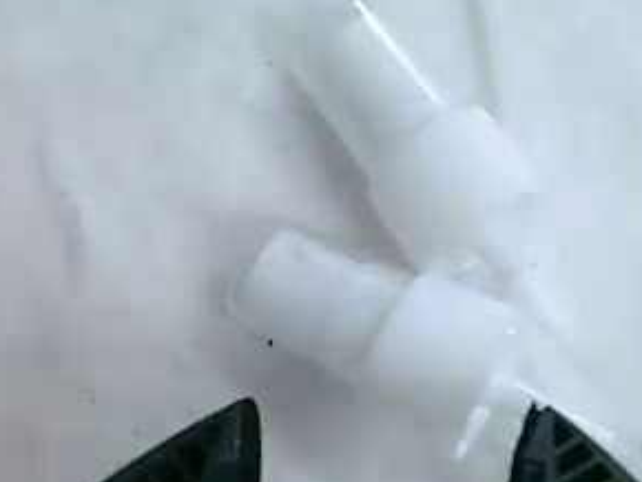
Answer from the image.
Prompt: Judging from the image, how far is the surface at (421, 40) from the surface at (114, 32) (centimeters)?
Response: About 5.5cm.

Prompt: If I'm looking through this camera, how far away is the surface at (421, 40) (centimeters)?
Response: Depth: 18.5cm.

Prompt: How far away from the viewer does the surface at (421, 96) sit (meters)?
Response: It's 0.169m away.

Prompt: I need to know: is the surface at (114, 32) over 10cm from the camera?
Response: Yes.

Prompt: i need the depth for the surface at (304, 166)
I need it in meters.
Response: Somewhere near 0.177m.

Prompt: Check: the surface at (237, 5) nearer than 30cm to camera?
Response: Yes.

